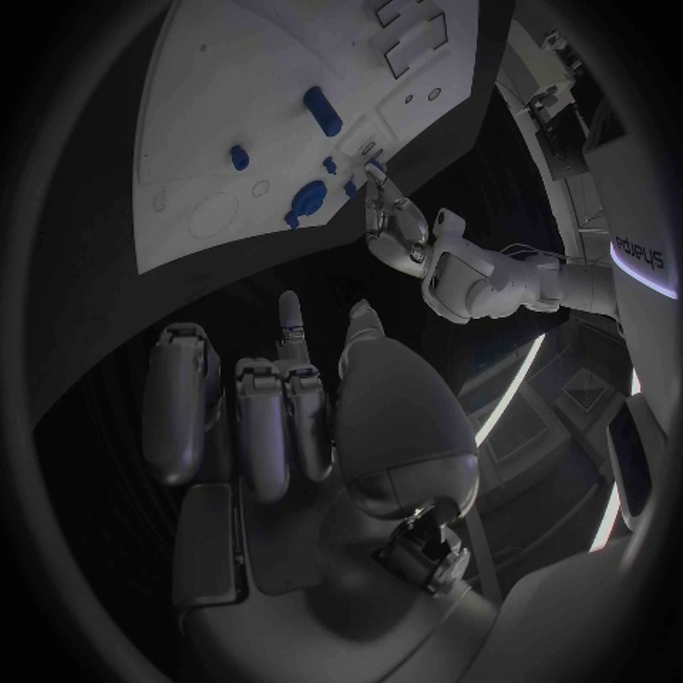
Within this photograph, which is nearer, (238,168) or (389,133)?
(238,168)

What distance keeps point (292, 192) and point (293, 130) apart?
11.4 cm

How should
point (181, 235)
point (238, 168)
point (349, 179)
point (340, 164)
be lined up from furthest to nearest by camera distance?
point (349, 179) > point (340, 164) > point (181, 235) > point (238, 168)

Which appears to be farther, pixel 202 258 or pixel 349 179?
pixel 349 179

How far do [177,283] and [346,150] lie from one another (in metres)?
0.287

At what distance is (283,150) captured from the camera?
0.147m

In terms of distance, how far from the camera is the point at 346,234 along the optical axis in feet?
2.130

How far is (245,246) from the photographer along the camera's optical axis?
0.287 m

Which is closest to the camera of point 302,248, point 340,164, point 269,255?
point 340,164

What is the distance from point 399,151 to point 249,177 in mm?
291

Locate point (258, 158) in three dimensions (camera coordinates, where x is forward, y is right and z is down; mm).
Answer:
(136, -73, -135)

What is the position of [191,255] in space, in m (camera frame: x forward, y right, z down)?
(0.200, -0.194, -0.092)

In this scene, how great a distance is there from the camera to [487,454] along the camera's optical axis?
1558mm

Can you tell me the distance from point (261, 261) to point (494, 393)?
274.6 cm

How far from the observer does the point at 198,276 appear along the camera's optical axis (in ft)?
0.831

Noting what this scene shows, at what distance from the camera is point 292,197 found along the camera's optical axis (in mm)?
250

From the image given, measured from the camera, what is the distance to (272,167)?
0.160m

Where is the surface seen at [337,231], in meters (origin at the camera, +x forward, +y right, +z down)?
(0.556, 0.003, -0.274)

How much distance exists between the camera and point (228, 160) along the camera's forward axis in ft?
0.377

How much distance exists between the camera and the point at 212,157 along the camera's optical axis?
0.334 feet

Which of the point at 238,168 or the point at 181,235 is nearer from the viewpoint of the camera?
the point at 238,168

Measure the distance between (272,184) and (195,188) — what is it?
0.321ft
